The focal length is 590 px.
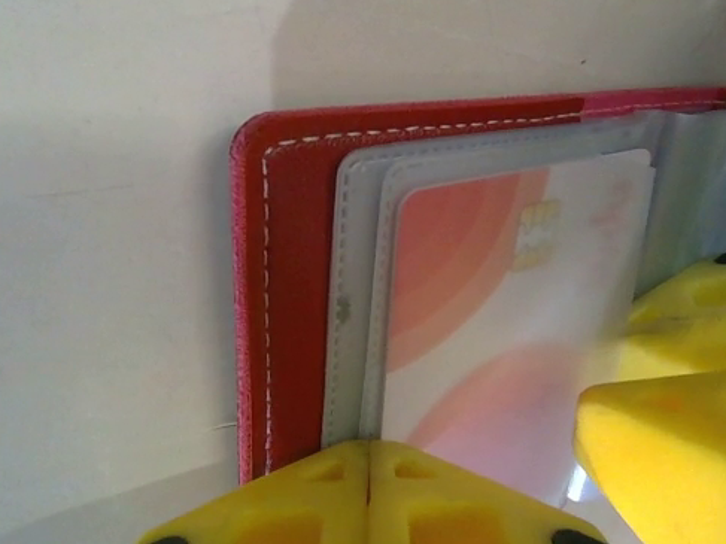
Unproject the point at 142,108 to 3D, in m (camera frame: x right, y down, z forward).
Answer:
(-0.024, -0.018, 0.062)

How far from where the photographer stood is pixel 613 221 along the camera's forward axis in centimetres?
10.4

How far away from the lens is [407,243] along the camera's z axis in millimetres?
80

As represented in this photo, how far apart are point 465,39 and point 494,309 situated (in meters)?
0.042

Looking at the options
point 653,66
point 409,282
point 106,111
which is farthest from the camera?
point 653,66

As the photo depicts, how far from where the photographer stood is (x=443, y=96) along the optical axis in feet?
0.273

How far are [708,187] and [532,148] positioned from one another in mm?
56

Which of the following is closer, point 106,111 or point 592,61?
point 106,111

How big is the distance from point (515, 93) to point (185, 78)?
5.1 cm

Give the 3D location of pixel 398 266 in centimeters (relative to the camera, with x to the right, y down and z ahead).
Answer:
(0.5, -0.1, 8.1)

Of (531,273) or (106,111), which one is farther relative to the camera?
(531,273)

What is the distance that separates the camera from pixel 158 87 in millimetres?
62

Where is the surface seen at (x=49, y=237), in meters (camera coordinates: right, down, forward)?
(-0.034, -0.004, 0.063)

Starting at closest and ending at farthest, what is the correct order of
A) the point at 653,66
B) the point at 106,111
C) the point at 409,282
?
the point at 106,111 < the point at 409,282 < the point at 653,66

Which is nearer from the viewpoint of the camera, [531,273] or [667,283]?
[531,273]

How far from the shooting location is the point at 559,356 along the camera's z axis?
11.2 cm

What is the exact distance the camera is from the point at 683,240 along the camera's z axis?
123 millimetres

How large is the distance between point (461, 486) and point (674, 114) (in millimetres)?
78

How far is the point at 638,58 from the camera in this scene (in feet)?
0.336

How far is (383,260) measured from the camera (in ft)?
0.262

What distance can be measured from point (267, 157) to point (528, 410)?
0.247ft

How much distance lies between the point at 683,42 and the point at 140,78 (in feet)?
0.321

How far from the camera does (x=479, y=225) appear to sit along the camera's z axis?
8.6 cm
